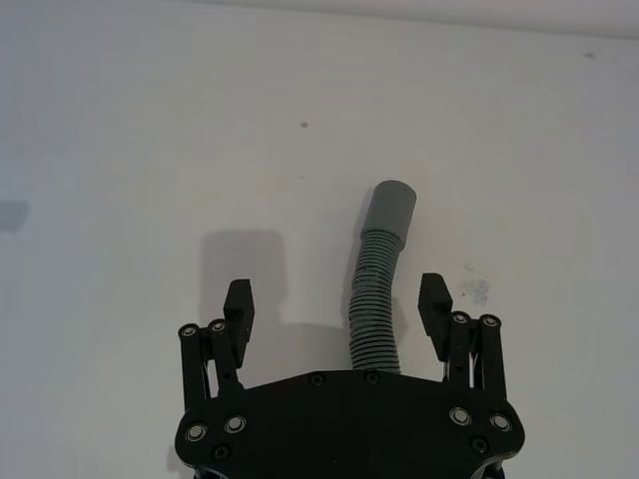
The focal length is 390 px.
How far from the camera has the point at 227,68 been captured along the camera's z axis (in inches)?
11.91

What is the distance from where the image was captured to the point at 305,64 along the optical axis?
0.30 metres

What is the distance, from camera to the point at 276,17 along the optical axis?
1.096 ft

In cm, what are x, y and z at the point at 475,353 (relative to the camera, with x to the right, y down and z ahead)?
(5.6, 4.2, 14.1)

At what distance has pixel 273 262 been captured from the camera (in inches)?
8.95

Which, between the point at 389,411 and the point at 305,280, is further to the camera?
the point at 305,280

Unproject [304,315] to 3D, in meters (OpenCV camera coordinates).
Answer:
(-0.009, 0.042, 0.213)

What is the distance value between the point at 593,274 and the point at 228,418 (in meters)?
0.22

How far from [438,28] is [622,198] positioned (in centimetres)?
19.4

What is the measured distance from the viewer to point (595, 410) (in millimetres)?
190

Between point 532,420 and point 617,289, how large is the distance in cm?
9.4

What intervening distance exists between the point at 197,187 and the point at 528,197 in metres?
0.21

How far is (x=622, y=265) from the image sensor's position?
22.7cm

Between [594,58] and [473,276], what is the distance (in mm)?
228

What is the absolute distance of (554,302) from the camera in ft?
0.71

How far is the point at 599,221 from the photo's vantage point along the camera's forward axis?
241 mm

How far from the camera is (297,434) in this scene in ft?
0.31

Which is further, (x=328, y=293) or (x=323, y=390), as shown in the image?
(x=328, y=293)

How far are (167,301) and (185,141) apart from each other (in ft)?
0.38

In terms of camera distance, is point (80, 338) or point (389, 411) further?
point (80, 338)

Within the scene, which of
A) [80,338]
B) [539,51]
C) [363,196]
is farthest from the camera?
[539,51]

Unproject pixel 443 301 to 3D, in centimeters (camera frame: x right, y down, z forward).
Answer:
(5.0, 2.6, 16.1)

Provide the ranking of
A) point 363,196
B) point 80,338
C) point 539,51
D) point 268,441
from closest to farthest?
point 268,441
point 80,338
point 363,196
point 539,51
